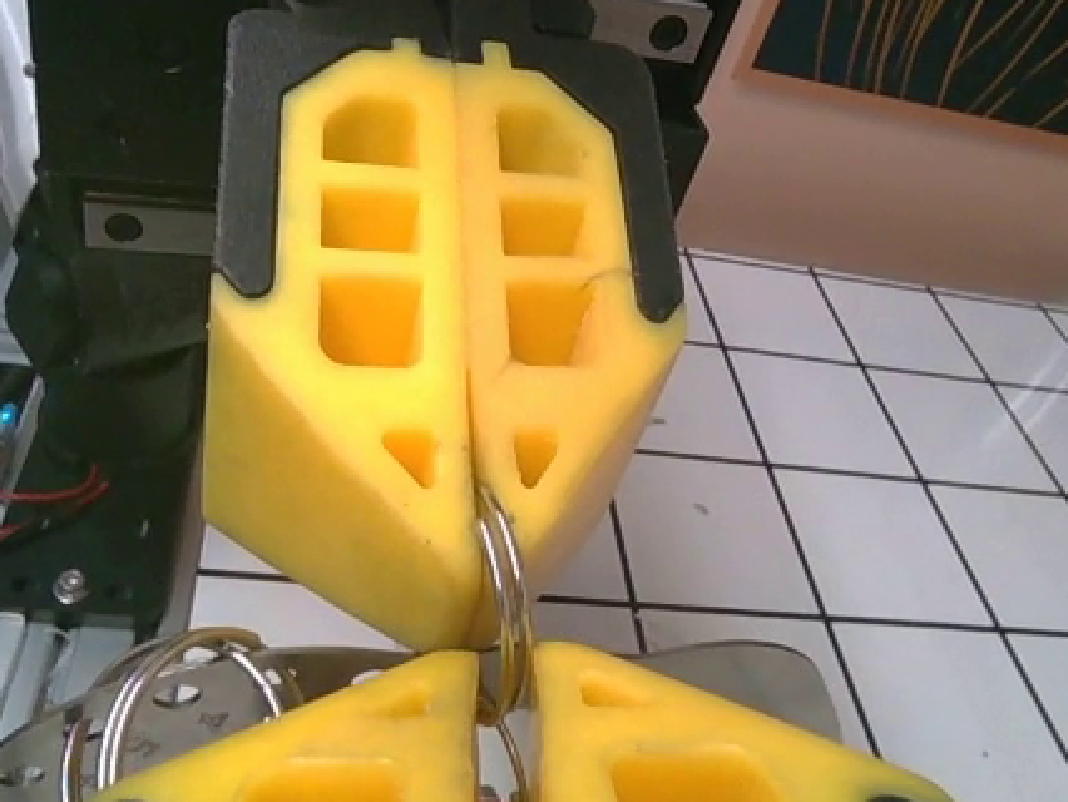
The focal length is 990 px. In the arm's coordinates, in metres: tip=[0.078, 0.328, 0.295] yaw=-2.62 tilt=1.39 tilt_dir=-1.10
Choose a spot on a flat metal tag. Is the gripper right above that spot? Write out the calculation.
Flat metal tag: at (735, 662)
Going straight down, the gripper lands at: (505, 699)
Offset right in the image ≈ 0.184 m
Offset up in the image ≈ 0.215 m
Image right, in the arm's axes = (cos(yaw), sin(yaw)) = (cos(-2.62), sin(-2.62)) = (-0.867, -0.498)
Image up, in the arm's axes = (-sin(yaw), cos(yaw)) = (0.498, -0.867)
Move = offset right × image right + offset up × image up = 0.184 × (-0.867, -0.498) + 0.215 × (0.498, -0.867) = (-0.052, -0.278) m
Target = tip + move = (0.078, 0.328) + (-0.052, -0.278) = (0.026, 0.050) m
Length of the move = √((-0.052)² + (-0.278)²) = 0.283 m
Lined up (within 0.02 m)? 0.283 ≥ 0.02, so no
